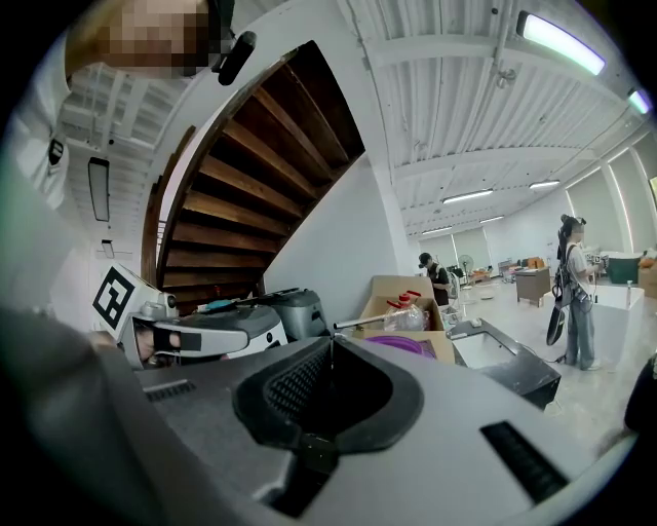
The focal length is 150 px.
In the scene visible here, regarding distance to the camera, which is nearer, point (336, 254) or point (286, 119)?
point (286, 119)

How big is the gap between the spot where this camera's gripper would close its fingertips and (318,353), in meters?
0.017

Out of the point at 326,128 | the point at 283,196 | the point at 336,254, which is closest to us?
the point at 326,128

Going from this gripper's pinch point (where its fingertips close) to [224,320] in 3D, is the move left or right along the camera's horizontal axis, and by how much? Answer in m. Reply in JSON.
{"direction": "left", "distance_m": 0.487}

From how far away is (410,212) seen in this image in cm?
375.6

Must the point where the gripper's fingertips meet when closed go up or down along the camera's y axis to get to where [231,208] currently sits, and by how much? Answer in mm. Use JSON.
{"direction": "up", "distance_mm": 506}

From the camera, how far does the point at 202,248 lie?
1.243m

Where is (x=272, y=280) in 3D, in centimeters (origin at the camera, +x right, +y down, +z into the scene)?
(-79.8, 25.9, 199.7)

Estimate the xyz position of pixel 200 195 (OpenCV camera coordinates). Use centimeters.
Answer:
(-96.0, -48.1, 88.7)

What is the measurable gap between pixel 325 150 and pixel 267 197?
0.740m

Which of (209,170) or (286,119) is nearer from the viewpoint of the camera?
(209,170)

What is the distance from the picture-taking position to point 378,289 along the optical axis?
1.435 meters

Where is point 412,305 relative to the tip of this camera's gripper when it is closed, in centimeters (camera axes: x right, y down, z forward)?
(47.9, 20.8, 73.9)

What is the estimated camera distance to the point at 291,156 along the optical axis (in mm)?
1170

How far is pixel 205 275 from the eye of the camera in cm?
142.3

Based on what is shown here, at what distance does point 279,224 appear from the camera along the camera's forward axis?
1712 millimetres

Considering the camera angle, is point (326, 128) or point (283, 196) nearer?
point (326, 128)

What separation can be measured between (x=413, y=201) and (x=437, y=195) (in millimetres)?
602

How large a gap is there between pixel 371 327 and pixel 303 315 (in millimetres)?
560

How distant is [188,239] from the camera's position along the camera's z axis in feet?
3.159

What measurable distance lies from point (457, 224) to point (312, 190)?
15.603ft

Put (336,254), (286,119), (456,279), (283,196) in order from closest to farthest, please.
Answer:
(286,119)
(283,196)
(336,254)
(456,279)

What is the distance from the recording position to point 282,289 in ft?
6.386

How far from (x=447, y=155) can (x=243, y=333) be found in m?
2.964

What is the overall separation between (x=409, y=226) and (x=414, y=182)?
2211 millimetres

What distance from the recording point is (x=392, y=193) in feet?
7.213

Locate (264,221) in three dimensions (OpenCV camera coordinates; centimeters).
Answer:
(-69.4, -41.1, 149.1)
